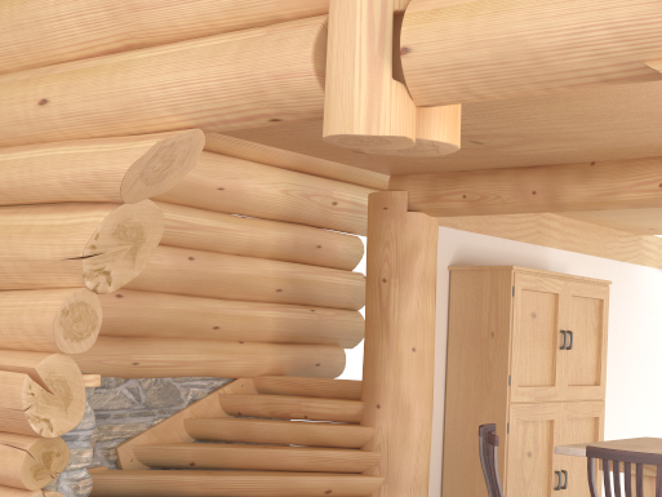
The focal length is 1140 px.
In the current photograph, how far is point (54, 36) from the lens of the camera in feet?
20.3

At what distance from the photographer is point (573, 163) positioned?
7932 millimetres

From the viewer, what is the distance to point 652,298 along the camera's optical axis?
12724mm

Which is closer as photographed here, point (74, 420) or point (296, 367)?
point (74, 420)

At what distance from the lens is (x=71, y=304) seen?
6.08 metres

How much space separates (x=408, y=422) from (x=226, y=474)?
1.44 meters

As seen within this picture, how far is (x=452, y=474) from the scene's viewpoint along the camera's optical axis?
917cm

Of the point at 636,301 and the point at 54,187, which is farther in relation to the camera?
the point at 636,301

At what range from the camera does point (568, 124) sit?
6.61 metres

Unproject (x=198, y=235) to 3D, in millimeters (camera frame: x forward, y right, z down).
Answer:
(8800, -1019, -96)

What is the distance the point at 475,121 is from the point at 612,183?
151cm

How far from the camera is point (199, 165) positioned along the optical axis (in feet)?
28.8

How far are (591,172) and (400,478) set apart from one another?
2662 mm

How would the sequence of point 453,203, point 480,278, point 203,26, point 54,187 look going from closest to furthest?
1. point 203,26
2. point 54,187
3. point 453,203
4. point 480,278

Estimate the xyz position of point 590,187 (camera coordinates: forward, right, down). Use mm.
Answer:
(7780, 1748, -404)

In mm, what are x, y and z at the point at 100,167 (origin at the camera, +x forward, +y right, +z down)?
(5812, -1164, -407)

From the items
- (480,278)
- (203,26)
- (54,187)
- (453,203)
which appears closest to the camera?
(203,26)

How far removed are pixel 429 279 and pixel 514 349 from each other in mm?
926

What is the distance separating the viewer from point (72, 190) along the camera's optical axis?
6008 millimetres

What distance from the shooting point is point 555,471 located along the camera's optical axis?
9.53 meters

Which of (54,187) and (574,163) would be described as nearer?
(54,187)

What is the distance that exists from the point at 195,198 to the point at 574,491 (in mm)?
4206

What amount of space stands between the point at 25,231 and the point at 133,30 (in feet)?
4.24
